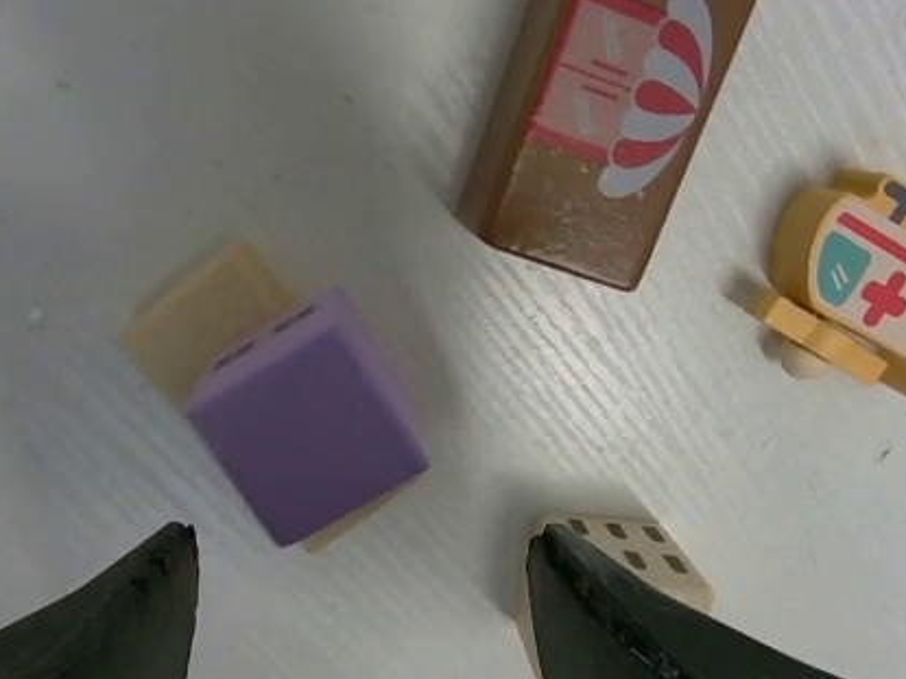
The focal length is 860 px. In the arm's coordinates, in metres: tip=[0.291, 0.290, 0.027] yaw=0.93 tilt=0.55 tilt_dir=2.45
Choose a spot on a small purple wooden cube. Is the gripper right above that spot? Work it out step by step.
Small purple wooden cube: at (302, 411)
Where the gripper would land: (358, 463)
Offset right in the image: about -0.009 m
Offset up in the image: about 0.024 m
Image right, in the arm's axes = (cos(yaw), sin(yaw)) = (cos(0.93), sin(0.93)) = (0.598, 0.802)
Image up, in the arm's axes = (-sin(yaw), cos(yaw)) = (-0.802, 0.598)
Move = offset right * image right + offset up * image up = -0.009 * (0.598, 0.802) + 0.024 * (-0.802, 0.598) = (-0.025, 0.007) m
Target = tip + move = (0.291, 0.290) + (-0.025, 0.007) = (0.266, 0.297) m
Distance to move = sqrt((-0.025)^2 + 0.007^2) = 0.026 m
Lined up (within 0.02 m)? 0.026 >= 0.02, so no
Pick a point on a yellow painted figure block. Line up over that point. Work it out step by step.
Yellow painted figure block: at (865, 239)
Where the gripper would land: (358, 463)
Offset right in the image: about 0.096 m
Offset up in the image: about 0.048 m
Image right, in the arm's axes = (cos(yaw), sin(yaw)) = (cos(0.93), sin(0.93)) = (0.598, 0.802)
Image up, in the arm's axes = (-sin(yaw), cos(yaw)) = (-0.802, 0.598)
Move = offset right * image right + offset up * image up = 0.096 * (0.598, 0.802) + 0.048 * (-0.802, 0.598) = (0.019, 0.106) m
Target = tip + move = (0.291, 0.290) + (0.019, 0.106) = (0.310, 0.396) m
Distance to move = sqrt(0.019^2 + 0.106^2) = 0.108 m
Lined up to begin with (within 0.02 m)? 0.108 >= 0.02, so no
